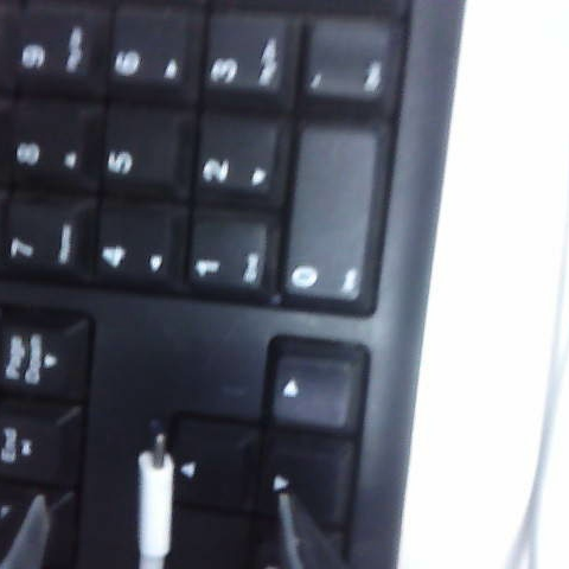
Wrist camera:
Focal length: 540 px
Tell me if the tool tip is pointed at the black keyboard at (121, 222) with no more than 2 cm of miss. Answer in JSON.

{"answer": false}

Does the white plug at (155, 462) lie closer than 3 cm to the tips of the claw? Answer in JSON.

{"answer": true}

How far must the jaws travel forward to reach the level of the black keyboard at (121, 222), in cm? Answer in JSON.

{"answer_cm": 3.3}

